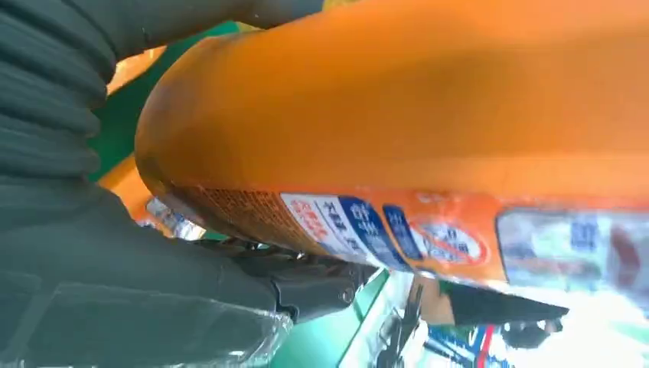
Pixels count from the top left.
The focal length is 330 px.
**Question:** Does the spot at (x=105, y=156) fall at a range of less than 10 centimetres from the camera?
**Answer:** no

